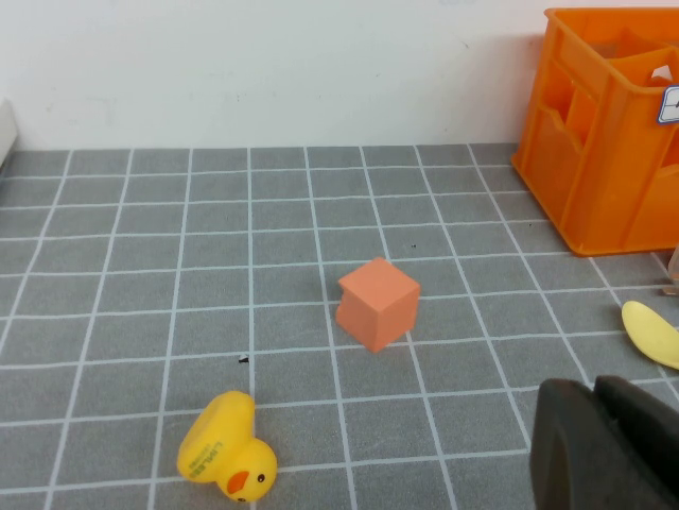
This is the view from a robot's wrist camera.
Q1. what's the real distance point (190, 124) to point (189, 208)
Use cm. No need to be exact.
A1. About 9 centimeters

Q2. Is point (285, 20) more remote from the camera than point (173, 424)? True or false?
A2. True

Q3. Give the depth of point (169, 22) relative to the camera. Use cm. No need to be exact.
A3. About 49 centimeters

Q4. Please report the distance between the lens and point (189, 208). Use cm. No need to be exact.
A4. About 49 centimeters

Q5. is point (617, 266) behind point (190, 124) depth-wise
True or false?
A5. False

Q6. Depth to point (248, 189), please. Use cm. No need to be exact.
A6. About 52 centimeters

